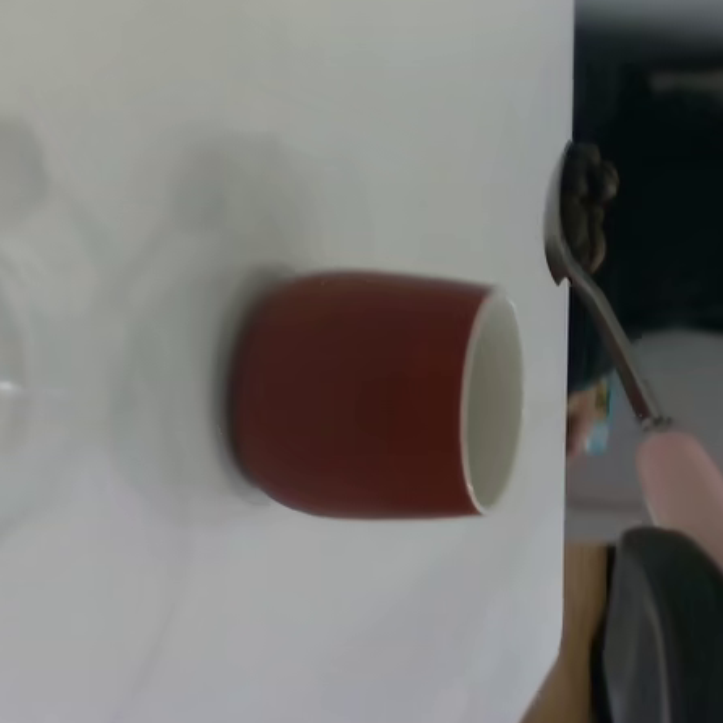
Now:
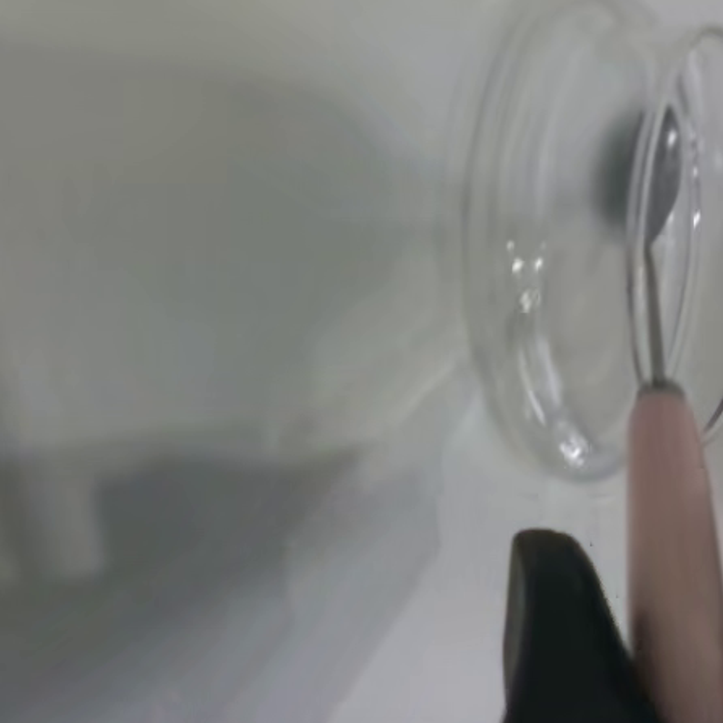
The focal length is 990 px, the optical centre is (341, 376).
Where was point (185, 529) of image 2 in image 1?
out of view
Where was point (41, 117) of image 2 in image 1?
out of view
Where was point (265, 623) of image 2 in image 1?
out of view
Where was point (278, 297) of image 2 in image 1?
out of view
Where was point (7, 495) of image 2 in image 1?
out of view
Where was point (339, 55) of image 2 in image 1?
out of view
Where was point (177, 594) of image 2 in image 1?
out of view
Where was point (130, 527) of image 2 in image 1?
out of view
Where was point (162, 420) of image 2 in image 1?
out of view
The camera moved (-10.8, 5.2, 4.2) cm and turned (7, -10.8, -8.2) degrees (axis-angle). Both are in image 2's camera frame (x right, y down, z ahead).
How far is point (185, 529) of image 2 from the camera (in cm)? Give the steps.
Match in image 1: out of view, so can't triangulate
Depth by eye ≈ 11.7 cm
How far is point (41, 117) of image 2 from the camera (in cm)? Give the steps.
Match in image 1: out of view, so can't triangulate
Depth by eye ≈ 9.6 cm
